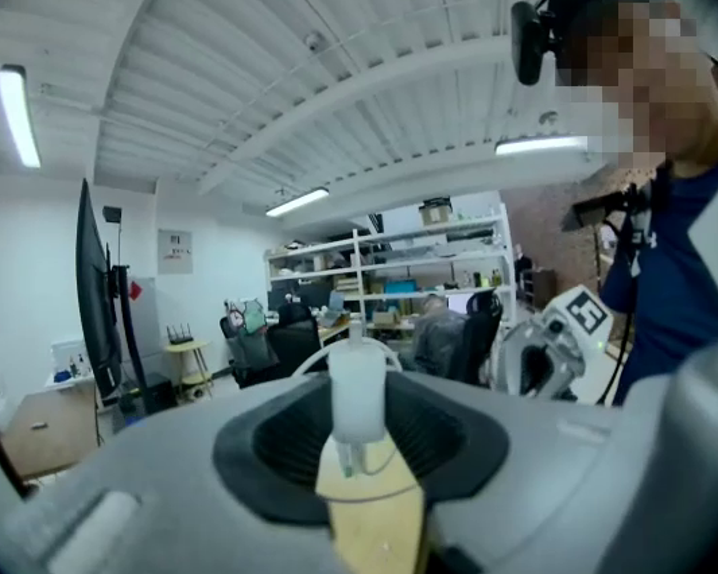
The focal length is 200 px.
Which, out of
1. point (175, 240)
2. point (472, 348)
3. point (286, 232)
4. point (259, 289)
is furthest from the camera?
point (286, 232)

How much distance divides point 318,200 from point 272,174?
1.170 metres

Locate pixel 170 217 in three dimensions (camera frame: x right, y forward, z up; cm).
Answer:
(-248.4, 197.4, 88.5)

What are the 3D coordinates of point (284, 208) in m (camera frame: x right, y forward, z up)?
(-1.098, 2.765, 1.169)

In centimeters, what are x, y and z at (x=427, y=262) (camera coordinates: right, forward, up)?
(86.0, 246.2, 30.6)

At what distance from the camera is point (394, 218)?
5.006 metres

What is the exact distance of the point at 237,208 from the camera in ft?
9.908

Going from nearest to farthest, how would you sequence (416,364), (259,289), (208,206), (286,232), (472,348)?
(472,348)
(416,364)
(208,206)
(259,289)
(286,232)

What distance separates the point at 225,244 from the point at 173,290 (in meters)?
1.088

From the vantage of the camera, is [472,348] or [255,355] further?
[255,355]

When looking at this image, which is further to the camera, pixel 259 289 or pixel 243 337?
pixel 259 289

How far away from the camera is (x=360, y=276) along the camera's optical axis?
108.60 inches

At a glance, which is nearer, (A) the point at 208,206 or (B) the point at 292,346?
(B) the point at 292,346

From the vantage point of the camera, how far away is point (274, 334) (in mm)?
1411

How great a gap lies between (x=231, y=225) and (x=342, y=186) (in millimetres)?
1941

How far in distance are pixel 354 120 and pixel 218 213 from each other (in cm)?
245.1

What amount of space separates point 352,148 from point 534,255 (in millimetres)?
5057

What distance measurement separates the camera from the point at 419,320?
5.183ft

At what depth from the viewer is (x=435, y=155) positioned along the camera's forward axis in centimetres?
232.1

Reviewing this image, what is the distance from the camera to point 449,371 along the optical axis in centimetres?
139.6

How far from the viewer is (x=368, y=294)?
9.521 feet

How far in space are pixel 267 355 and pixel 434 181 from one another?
3.126 meters

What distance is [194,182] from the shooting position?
2231 millimetres
